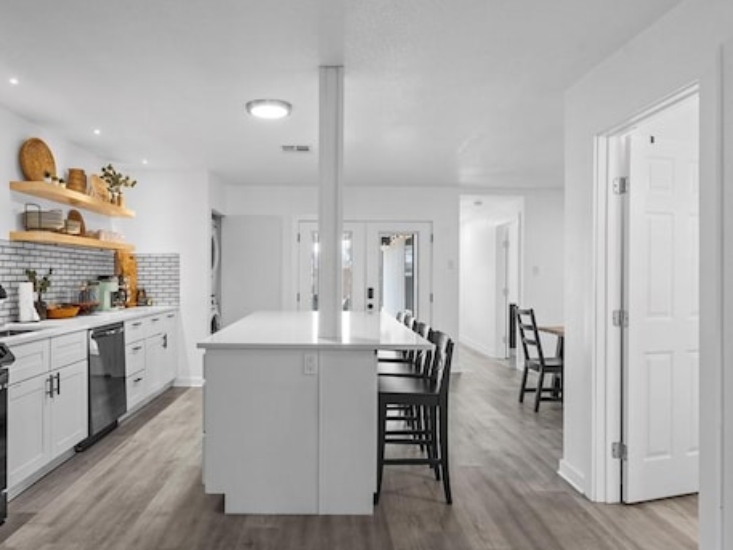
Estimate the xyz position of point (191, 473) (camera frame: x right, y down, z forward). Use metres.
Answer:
(-1.09, 1.24, 3.39)

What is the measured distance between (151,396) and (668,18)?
15.8ft

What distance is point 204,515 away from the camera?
9.23 ft

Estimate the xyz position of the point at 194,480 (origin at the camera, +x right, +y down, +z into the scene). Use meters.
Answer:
(-1.04, 1.24, 3.28)

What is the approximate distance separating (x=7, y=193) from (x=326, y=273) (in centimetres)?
246

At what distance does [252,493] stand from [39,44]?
252 cm

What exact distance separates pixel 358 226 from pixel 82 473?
447 cm

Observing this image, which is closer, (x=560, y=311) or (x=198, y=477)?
(x=198, y=477)

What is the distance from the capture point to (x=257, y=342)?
2.85 meters

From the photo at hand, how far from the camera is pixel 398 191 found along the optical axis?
7.10 m

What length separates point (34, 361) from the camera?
3.09 metres

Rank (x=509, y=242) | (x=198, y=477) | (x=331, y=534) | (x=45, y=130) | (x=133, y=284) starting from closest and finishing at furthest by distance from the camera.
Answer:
(x=331, y=534) < (x=198, y=477) < (x=45, y=130) < (x=133, y=284) < (x=509, y=242)

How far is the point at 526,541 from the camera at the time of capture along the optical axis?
8.71 feet

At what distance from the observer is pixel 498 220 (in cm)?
913

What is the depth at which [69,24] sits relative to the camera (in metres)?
2.48

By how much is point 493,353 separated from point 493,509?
580cm

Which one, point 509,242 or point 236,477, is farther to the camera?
point 509,242

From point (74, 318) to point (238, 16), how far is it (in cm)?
286

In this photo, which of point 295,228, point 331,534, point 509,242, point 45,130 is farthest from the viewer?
point 509,242

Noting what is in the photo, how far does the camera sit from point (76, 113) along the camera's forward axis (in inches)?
151

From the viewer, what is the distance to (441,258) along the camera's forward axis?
279 inches

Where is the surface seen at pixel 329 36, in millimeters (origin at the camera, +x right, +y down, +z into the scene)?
(-181, -1145, 2656)

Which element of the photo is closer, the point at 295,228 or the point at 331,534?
the point at 331,534
